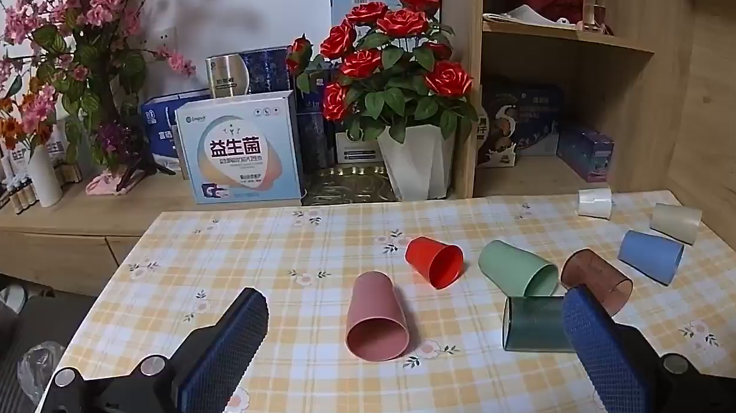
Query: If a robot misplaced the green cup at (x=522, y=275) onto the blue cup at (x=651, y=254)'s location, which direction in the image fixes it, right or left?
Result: left
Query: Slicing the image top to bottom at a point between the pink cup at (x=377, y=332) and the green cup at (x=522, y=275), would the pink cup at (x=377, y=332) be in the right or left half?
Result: left
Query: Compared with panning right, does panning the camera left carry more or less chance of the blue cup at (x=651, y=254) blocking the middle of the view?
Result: less
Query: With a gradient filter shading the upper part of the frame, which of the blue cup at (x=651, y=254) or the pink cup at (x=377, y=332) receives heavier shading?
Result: the blue cup
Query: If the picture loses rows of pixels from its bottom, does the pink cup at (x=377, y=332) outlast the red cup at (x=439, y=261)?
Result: no
